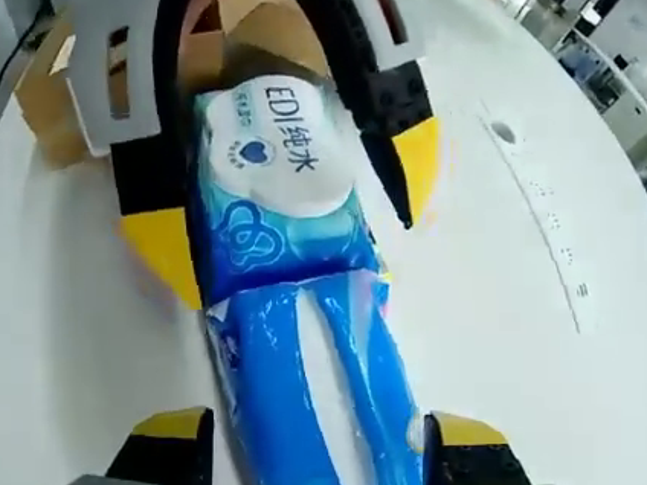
**Question:** Which is the far one, the surface at x=389, y=16 or the surface at x=370, y=215? Tell me briefly.
**Answer:** Farther: the surface at x=370, y=215

**Question:** Which is the closer of the two, the surface at x=502, y=470 or the surface at x=463, y=322? Answer in a sentence.
**Answer:** The surface at x=502, y=470 is the nearer one.

**Question:** How far is the surface at x=502, y=470 to the surface at x=353, y=340 (m)? Round it. Tell me briefly.
**Answer:** About 0.08 m.

**Question:** From where the camera is, is the surface at x=470, y=92 the more distant one compared to the surface at x=501, y=417?
**Answer:** Yes

